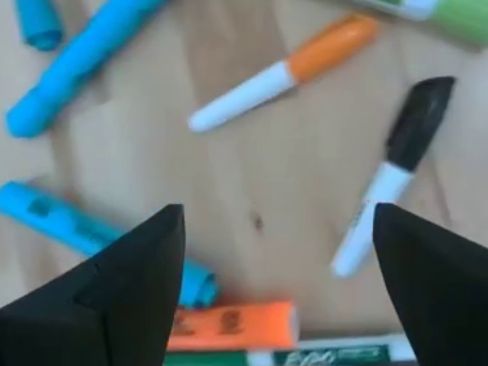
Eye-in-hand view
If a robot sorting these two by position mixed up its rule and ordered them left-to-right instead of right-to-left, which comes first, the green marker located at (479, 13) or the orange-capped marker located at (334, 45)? the orange-capped marker
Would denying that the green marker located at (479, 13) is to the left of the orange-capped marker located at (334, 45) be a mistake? no
